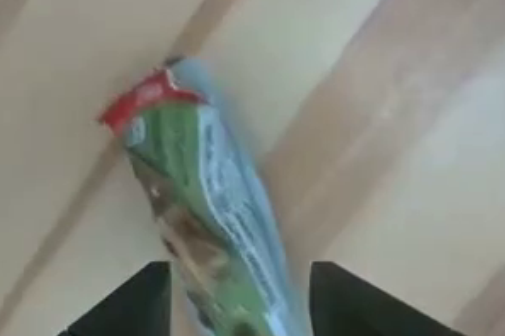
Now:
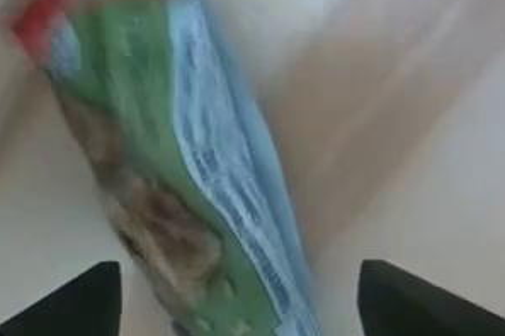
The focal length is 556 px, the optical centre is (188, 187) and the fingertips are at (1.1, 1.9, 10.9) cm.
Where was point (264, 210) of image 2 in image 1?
[258, 235]
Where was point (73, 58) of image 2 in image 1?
[142, 137]
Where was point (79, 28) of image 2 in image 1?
[146, 120]
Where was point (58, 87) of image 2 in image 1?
[131, 155]
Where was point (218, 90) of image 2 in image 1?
[229, 159]
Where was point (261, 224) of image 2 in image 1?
[255, 244]
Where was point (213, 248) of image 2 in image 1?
[222, 255]
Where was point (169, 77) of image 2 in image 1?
[197, 150]
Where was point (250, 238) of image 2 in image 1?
[247, 251]
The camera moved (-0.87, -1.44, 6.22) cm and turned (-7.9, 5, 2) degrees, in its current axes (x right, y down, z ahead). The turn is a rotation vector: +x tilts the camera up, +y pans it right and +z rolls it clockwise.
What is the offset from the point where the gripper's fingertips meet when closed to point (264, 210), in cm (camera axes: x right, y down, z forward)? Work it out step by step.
Same point in image 1: (258, 235)
Lens distortion: small
With the camera's turn undone = (258, 235) rotated by (7.9, -5, -2) degrees = (209, 156)
Parallax in x = 209 - 264 = -55 px
Pixels from centre = 209 - 188 = 21 px
Depth = (focal length × move right - pixels from centre × move ahead) / parallax = (556 × (-0.87) - 21 × 6.22) / (-55) = (-483.72 - 130.62) / (-55) = -614.34 / (-55) = 11.2 cm
Right of the camera = (x - centre x) × depth / focal length = (264 - 188) × 11.2 / 556 = 1.5 cm
Down from the camera = (y - centre y) × depth / focal length = (210 - 187) × 11.2 / 556 = 0.5 cm
Offset = (right, down, depth) - fingertips = (1.5, 0.5, 11.2) - (1.1, 1.9, 10.9) = (0.4, -1.4, 0.3) cm
If I closed now, would that point be between the fingertips? maybe
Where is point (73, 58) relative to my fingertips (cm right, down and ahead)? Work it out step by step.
Same point in image 1: (142, 137)
Lens distortion: small, but the parallax is too slight for a reliable depth
Depth by eye ≈ 9.2 cm
Right of the camera = (x - centre x) × depth / focal length = (73 - 188) × 9.2 / 556 = -1.9 cm
Down from the camera = (y - centre y) × depth / focal length = (58 - 187) × 9.2 / 556 = -2.1 cm
Offset = (right, down, depth) - fingertips = (-1.9, -2.1, 9.2) - (1.1, 1.9, 10.9) = (-3.0, -4.0, -1.7) cm
If I closed now, would that point be between the fingertips? no
